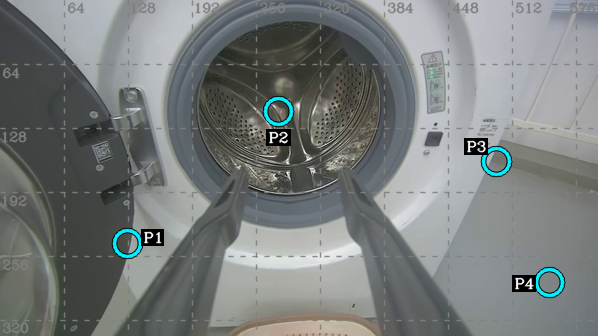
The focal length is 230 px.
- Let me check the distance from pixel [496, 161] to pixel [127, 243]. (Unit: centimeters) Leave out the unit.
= 175.2
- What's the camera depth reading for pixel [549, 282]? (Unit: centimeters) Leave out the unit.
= 64.8
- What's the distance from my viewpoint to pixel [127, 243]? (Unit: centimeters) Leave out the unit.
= 30.2
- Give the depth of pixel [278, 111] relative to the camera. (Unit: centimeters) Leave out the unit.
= 70.7
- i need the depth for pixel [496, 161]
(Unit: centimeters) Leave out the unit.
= 133.6
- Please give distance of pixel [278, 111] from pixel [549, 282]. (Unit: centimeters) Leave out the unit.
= 97.0
